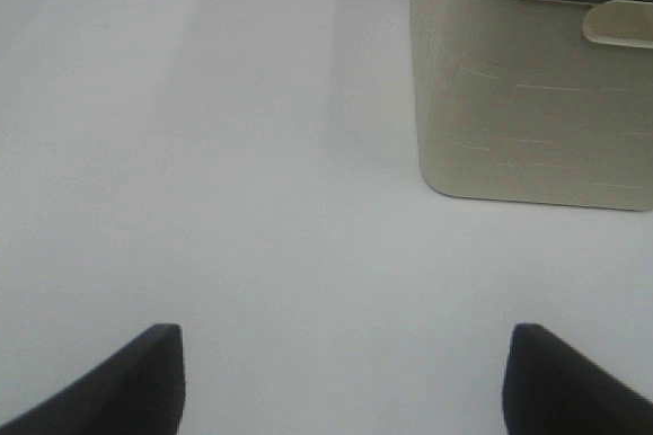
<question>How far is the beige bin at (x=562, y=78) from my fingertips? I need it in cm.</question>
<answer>Approx. 25.9 cm</answer>
